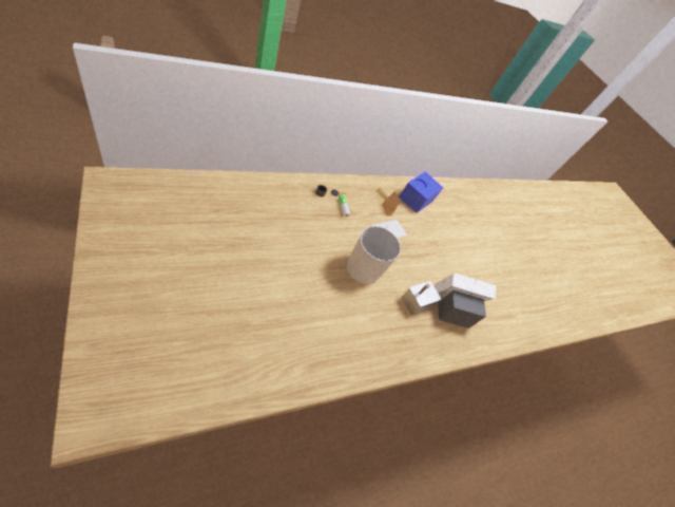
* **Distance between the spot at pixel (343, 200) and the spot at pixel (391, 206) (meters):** 0.14
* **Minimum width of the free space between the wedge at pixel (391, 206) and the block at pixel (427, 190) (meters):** 0.06
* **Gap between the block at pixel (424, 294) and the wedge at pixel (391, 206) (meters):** 0.23
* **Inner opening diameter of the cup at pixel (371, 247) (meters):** 0.09
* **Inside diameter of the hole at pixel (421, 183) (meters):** 0.04
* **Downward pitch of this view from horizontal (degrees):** 51
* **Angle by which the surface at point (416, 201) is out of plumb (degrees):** 0
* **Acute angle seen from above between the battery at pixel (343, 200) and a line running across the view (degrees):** 77
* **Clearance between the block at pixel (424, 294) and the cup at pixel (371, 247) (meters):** 0.06
